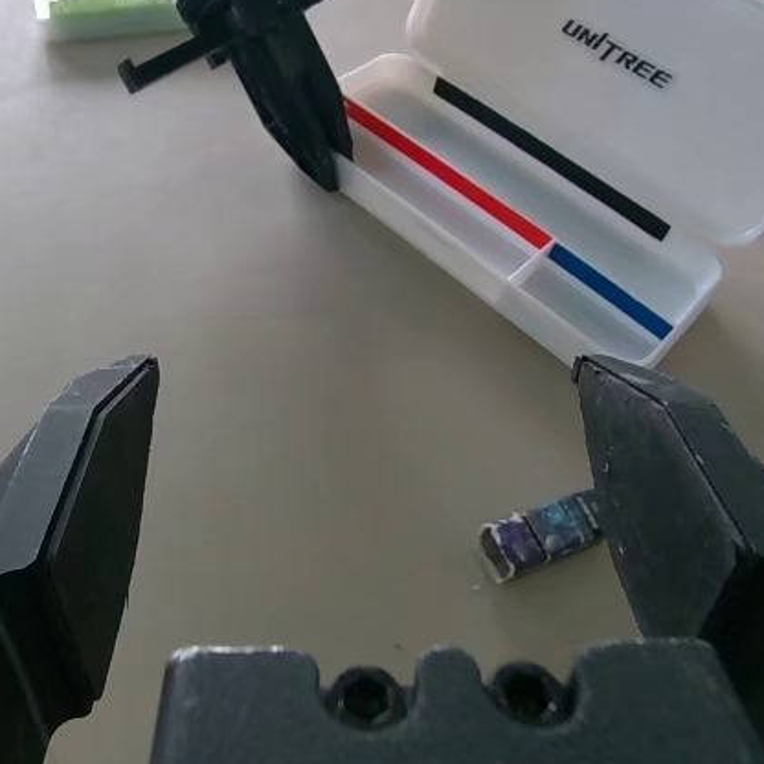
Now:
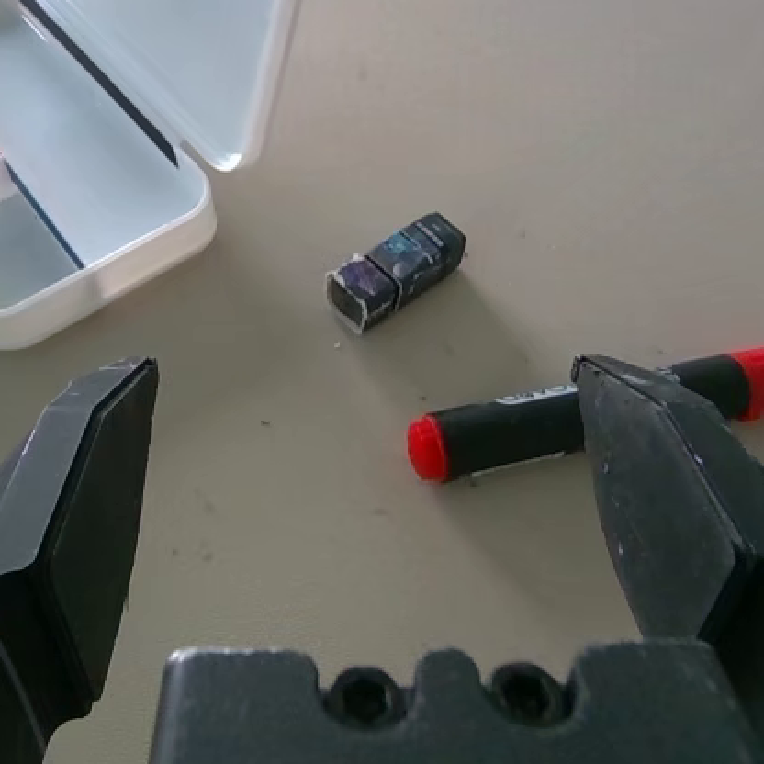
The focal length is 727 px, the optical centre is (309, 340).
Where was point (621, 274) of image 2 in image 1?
hidden
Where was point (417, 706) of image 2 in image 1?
on the gripper
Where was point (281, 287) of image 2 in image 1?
[437, 509]
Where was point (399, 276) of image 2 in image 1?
[549, 544]
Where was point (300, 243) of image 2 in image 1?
[463, 467]
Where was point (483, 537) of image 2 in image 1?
out of view
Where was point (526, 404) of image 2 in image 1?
hidden
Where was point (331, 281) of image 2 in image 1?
[486, 528]
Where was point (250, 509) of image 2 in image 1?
hidden
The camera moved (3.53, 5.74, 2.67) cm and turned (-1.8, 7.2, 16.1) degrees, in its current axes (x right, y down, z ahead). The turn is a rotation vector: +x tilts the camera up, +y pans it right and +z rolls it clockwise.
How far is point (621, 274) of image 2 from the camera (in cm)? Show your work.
In image 1: hidden, so can't triangulate
Estimated depth ~ 23.5 cm
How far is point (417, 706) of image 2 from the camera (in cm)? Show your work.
In image 1: it moves with the camera, so can't triangulate
Estimated depth ~ 5.7 cm
